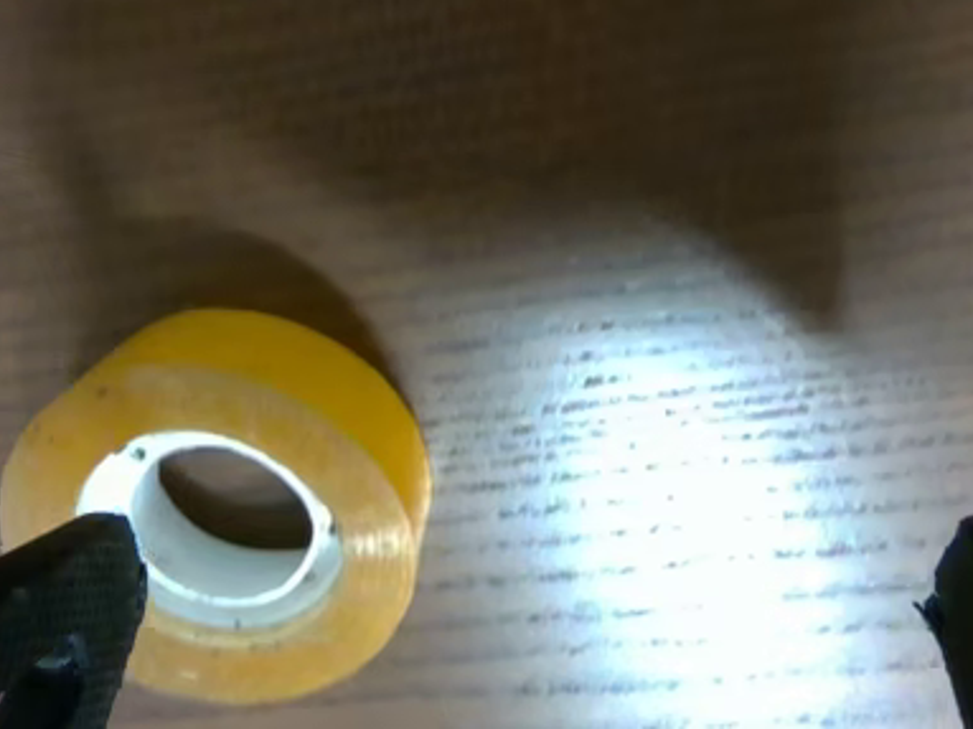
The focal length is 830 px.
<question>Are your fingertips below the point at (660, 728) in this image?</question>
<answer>No.</answer>
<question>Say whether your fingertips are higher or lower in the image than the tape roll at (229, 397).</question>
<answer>Lower.</answer>
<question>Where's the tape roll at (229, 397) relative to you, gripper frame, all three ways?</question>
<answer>Left 0.036m, then up 0.013m, then forward 0.014m.</answer>
